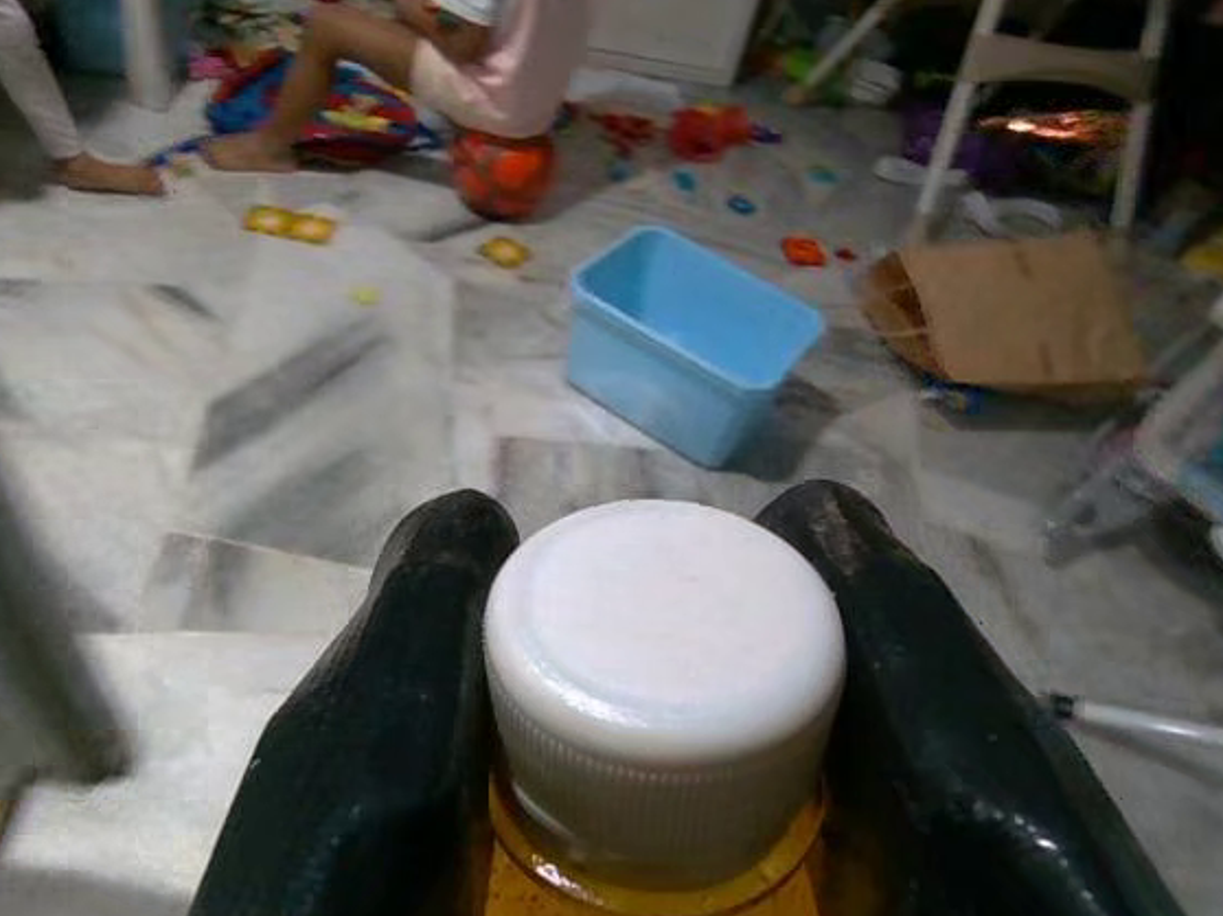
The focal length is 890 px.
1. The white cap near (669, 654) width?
1.0 inches wide.
